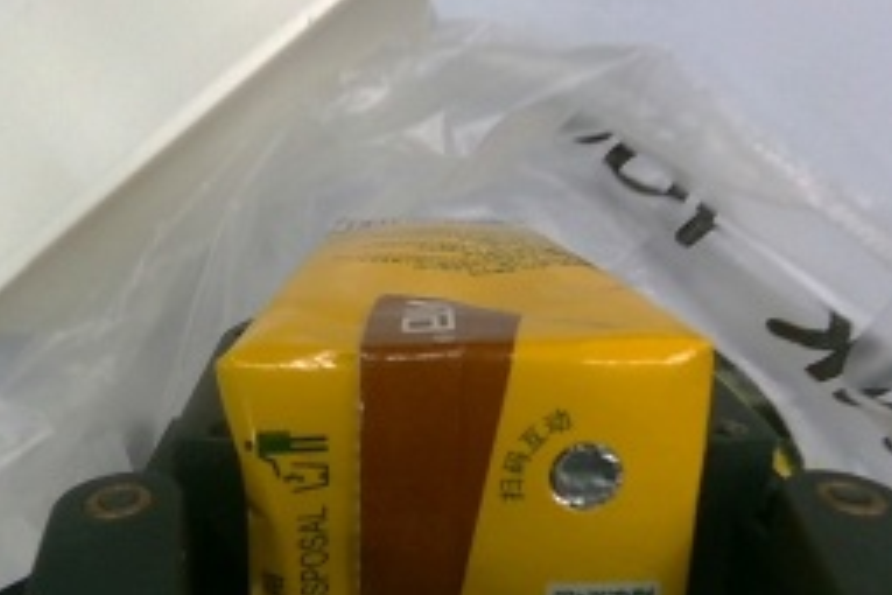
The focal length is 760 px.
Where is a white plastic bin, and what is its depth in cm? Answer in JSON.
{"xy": [12, 124], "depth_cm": 26.1}
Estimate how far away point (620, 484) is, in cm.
7.1
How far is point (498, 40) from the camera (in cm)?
24.8
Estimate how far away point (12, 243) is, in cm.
25.7
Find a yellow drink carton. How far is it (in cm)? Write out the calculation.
Position in the image: (463, 526)
Endpoints: (250, 497), (694, 497)
Size in the image = 694 - 250 = 444 px
Real size ~ 4.2 cm
Depth = focal length * real size / size in the image = 760 * 4.2 / 444 = 7.2 cm
